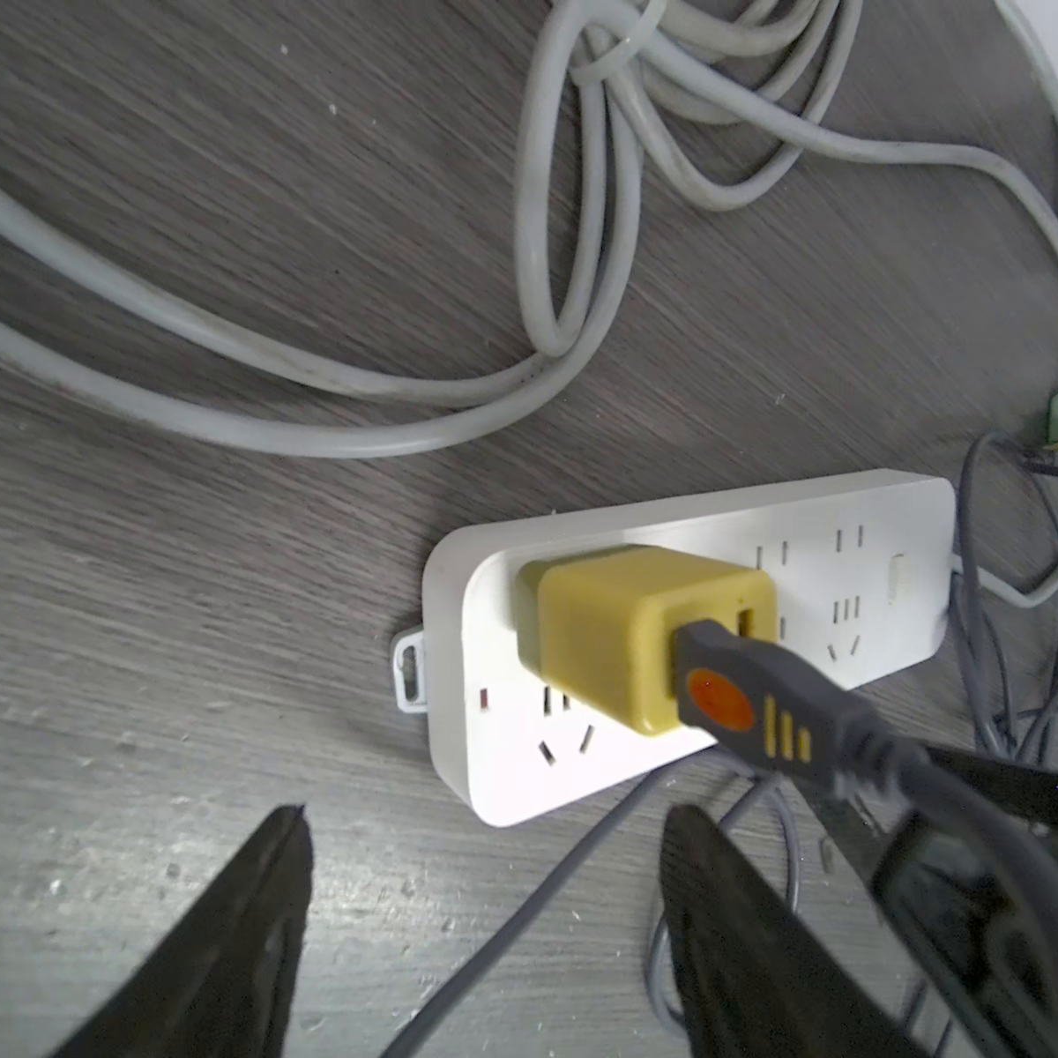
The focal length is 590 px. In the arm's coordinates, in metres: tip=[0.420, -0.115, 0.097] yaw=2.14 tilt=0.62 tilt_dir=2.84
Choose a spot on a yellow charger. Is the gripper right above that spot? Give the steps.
Yellow charger: at (629, 633)
Going straight down, the gripper lands at: (343, 687)
Gap right in the image ≈ 0.037 m
Gap up in the image ≈ 0.026 m
Image right, in the arm's axes = (cos(yaw), sin(yaw)) = (cos(2.14), sin(2.14)) = (-0.539, 0.842)
Image up, in the arm's axes = (-sin(yaw), cos(yaw)) = (-0.842, -0.539)
Move = gap right · image right + gap up · image up = 0.037 · (-0.539, 0.842) + 0.026 · (-0.842, -0.539) = (-0.042, 0.017) m
Target = tip + move = (0.420, -0.115) + (-0.042, 0.017) = (0.378, -0.098) m
Length of the move = √((-0.042)² + 0.017²) = 0.045 m
Lined up (within 0.02 m)? 0.045 ≥ 0.02, so no
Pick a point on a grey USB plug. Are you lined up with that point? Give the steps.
Grey USB plug: at (759, 704)
Going straight down, the gripper lands at: (343, 687)
Gap right in the image ≈ 0.047 m
Gap up in the image ≈ 0.018 m (measured in the arm's xy plane; from this camera angle, the point appears below the landing spot)
Image right, in the arm's axes = (cos(yaw), sin(yaw)) = (cos(2.14), sin(2.14)) = (-0.539, 0.842)
Image up, in the arm's axes = (-sin(yaw), cos(yaw)) = (-0.842, -0.539)
Move = gap right · image right + gap up · image up = 0.047 · (-0.539, 0.842) + 0.018 · (-0.842, -0.539) = (-0.040, 0.030) m
Target = tip + move = (0.420, -0.115) + (-0.040, 0.030) = (0.380, -0.085) m
Length of the move = √((-0.040)² + 0.030²) = 0.050 m
Lined up (within 0.02 m)? 0.050 ≥ 0.02, so no
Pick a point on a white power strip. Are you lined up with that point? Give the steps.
White power strip: at (878, 551)
Going straight down, the gripper lands at: (343, 687)
Gap right in the image ≈ 0.196 m
Gap up in the image ≈ 0.024 m
Image right, in the arm's axes = (cos(yaw), sin(yaw)) = (cos(2.14), sin(2.14)) = (-0.539, 0.842)
Image up, in the arm's axes = (-sin(yaw), cos(yaw)) = (-0.842, -0.539)
Move = gap right · image right + gap up · image up = 0.196 · (-0.539, 0.842) + 0.024 · (-0.842, -0.539) = (-0.126, 0.152) m
Target = tip + move = (0.420, -0.115) + (-0.126, 0.152) = (0.294, 0.037) m
Length of the move = √((-0.126)² + 0.152²) = 0.197 m
Lined up (within 0.02 m)? 0.197 ≥ 0.02, so no
